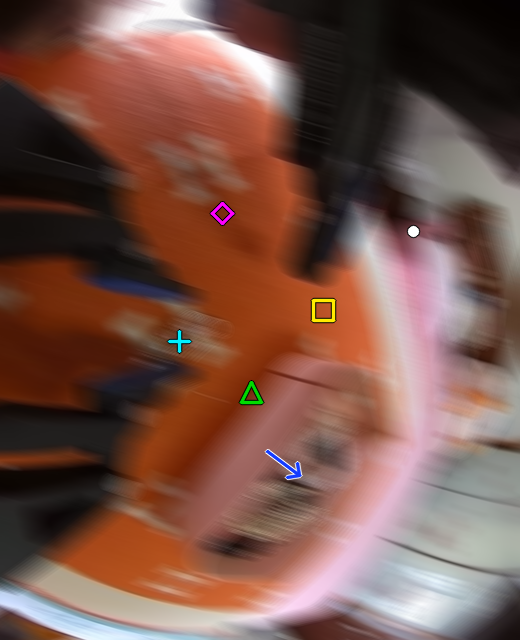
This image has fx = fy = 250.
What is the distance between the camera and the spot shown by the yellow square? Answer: 19.0 centimetres
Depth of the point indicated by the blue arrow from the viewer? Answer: 15.3 centimetres
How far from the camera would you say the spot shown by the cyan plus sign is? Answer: 12.6 centimetres
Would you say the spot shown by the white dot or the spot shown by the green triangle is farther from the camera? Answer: the spot shown by the white dot
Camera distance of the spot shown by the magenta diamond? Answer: 13.8 centimetres
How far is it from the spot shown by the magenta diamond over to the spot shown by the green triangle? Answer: 11.4 centimetres
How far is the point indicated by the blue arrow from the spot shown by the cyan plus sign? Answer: 12.8 centimetres
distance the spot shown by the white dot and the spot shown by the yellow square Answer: 99.7 centimetres
